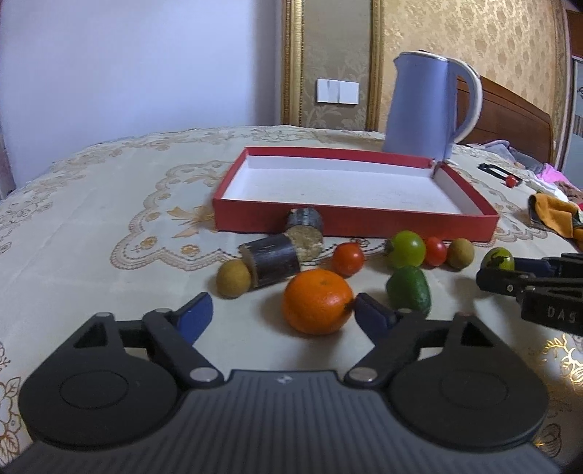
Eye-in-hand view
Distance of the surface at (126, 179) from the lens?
From the lens, the surface at (126, 179) is about 38.4 centimeters away.

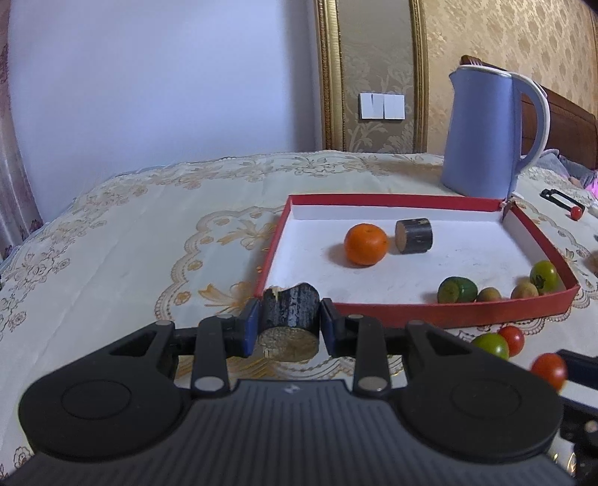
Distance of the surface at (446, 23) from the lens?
From the lens, the surface at (446, 23) is about 74.0 centimeters away.

